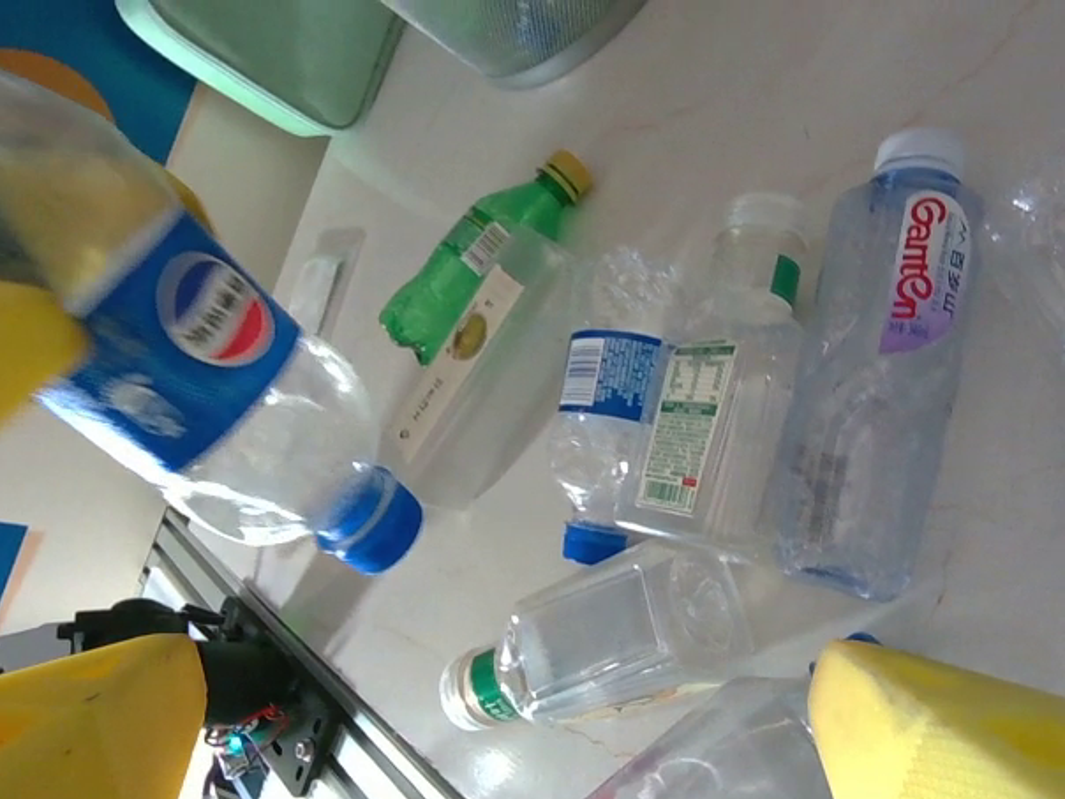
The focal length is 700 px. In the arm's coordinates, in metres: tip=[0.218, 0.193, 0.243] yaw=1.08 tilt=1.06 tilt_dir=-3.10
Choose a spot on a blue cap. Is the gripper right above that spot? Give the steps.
Blue cap: pixel (372, 528)
Spot straight below the gripper: (925, 693)
Gap right in the image ≈ -0.099 m
Gap up in the image ≈ 0.045 m
Image right, in the arm's axes = (cos(yaw), sin(yaw)) = (cos(1.08), sin(1.08)) = (0.471, 0.882)
Image up, in the arm's axes = (-sin(yaw), cos(yaw)) = (-0.882, 0.471)
Move = gap right · image right + gap up · image up = -0.099 · (0.471, 0.882) + 0.045 · (-0.882, 0.471) = (-0.086, -0.066) m
Target = tip + move = (0.218, 0.193) + (-0.086, -0.066) = (0.132, 0.127) m
Length of the move = √((-0.086)² + (-0.066)²) = 0.108 m
Lined up (within 0.02 m)? 0.108 ≥ 0.02, so no
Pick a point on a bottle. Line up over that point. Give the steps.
Bottle: pixel (424, 309)
Spot straight below the gripper: (925, 693)
Gap right in the image ≈ -0.220 m
Gap up in the image ≈ 0.224 m
Image right, in the arm's axes = (cos(yaw), sin(yaw)) = (cos(1.08), sin(1.08)) = (0.471, 0.882)
Image up, in the arm's axes = (-sin(yaw), cos(yaw)) = (-0.882, 0.471)
Move = gap right · image right + gap up · image up = -0.220 · (0.471, 0.882) + 0.224 · (-0.882, 0.471) = (-0.301, -0.089) m
Target = tip + move = (0.218, 0.193) + (-0.301, -0.089) = (-0.083, 0.104) m
Length of the move = √((-0.301)² + (-0.089)²) = 0.314 m
Already lined up (within 0.02 m)? 0.314 ≥ 0.02, so no
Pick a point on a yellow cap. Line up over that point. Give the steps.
Yellow cap: pixel (565, 168)
Spot straight below the gripper: (925, 693)
Gap right in the image ≈ -0.134 m
Gap up in the image ≈ 0.307 m
Image right, in the arm's axes = (cos(yaw), sin(yaw)) = (cos(1.08), sin(1.08)) = (0.471, 0.882)
Image up, in the arm's axes = (-sin(yaw), cos(yaw)) = (-0.882, 0.471)
Move = gap right · image right + gap up · image up = -0.134 · (0.471, 0.882) + 0.307 · (-0.882, 0.471) = (-0.334, 0.026) m
Target = tip + move = (0.218, 0.193) + (-0.334, 0.026) = (-0.116, 0.219) m
Length of the move = √((-0.334)² + 0.026²) = 0.335 m
Already lined up (within 0.02 m)? 0.335 ≥ 0.02, so no
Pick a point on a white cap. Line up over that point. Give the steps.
White cap: pixel (921, 145)
Spot straight below the gripper: (925, 693)
Gap right in the image ≈ 0.048 m
Gap up in the image ≈ 0.199 m
Image right, in the arm's axes = (cos(yaw), sin(yaw)) = (cos(1.08), sin(1.08)) = (0.471, 0.882)
Image up, in the arm's axes = (-sin(yaw), cos(yaw)) = (-0.882, 0.471)
Move = gap right · image right + gap up · image up = 0.048 · (0.471, 0.882) + 0.199 · (-0.882, 0.471) = (-0.153, 0.136) m
Target = tip + move = (0.218, 0.193) + (-0.153, 0.136) = (0.065, 0.329) m
Length of the move = √((-0.153)² + 0.136²) = 0.205 m
Already lined up (within 0.02 m)? 0.205 ≥ 0.02, so no
